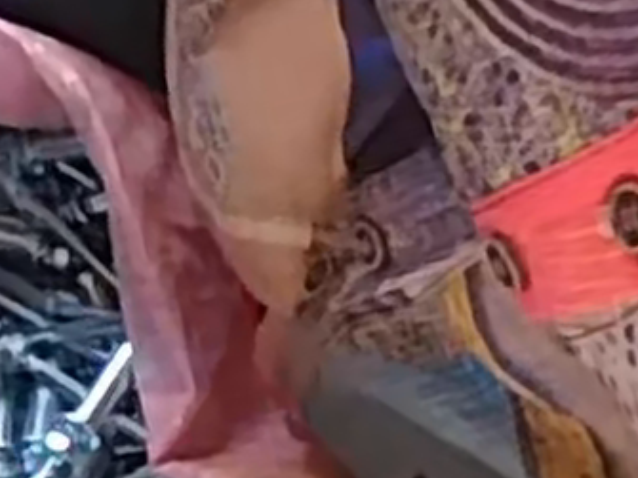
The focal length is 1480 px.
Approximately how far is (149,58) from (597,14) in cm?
26.4

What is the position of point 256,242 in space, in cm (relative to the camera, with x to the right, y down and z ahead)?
(-1.8, 0.1, 41.5)

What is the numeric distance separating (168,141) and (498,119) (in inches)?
8.42

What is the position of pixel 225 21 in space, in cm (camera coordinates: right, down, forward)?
(-2.5, -5.9, 39.9)

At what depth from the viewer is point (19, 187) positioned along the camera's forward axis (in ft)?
1.762

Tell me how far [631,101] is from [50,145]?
12.22 inches

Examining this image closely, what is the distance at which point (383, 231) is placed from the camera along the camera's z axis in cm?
36.2

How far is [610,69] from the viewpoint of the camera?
0.260 meters

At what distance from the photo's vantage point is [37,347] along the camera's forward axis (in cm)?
50.9

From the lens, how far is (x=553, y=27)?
267mm

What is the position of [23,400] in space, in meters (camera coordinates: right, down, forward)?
(-0.103, 0.056, 0.511)

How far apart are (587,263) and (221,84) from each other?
158 millimetres

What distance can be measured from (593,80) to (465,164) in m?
0.044

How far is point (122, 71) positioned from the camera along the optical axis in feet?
1.598

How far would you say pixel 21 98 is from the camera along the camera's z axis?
49.8 centimetres

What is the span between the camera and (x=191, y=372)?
47.5 cm

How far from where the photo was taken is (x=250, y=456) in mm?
488
